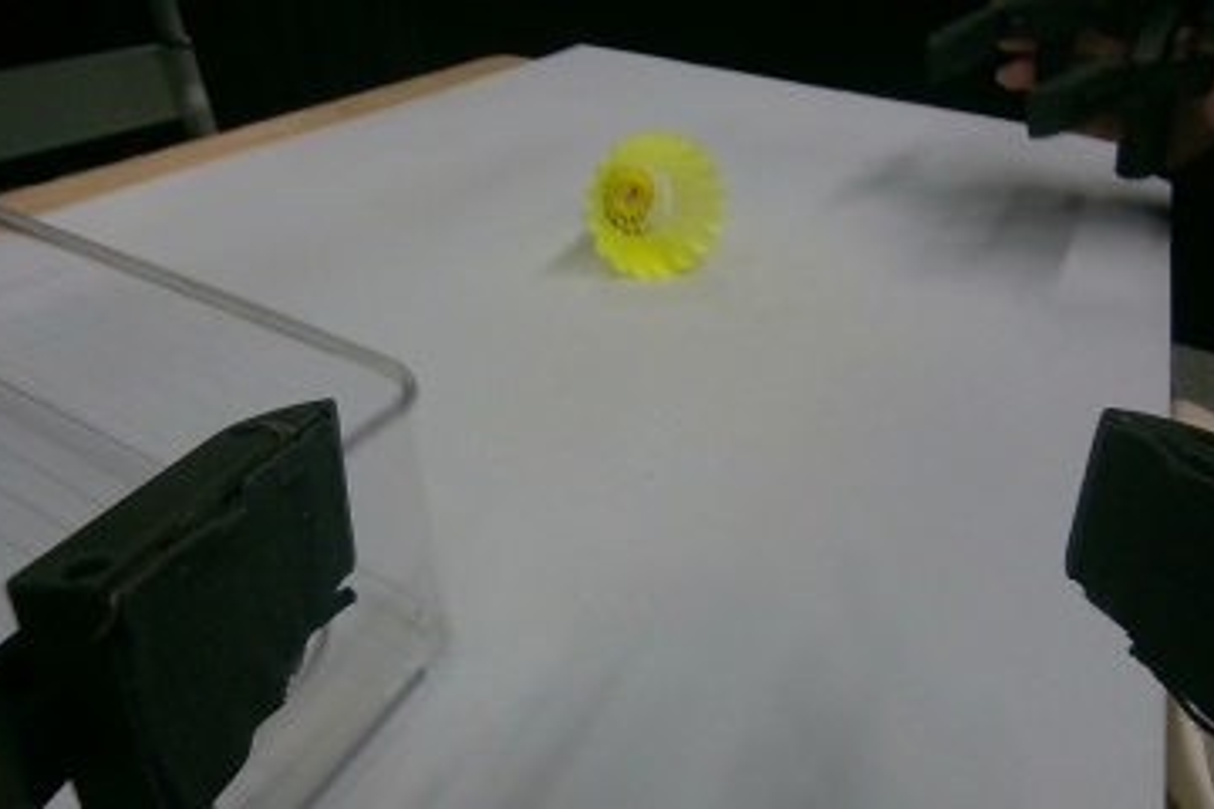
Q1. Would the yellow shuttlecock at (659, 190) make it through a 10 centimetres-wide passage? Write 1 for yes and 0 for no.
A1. 1

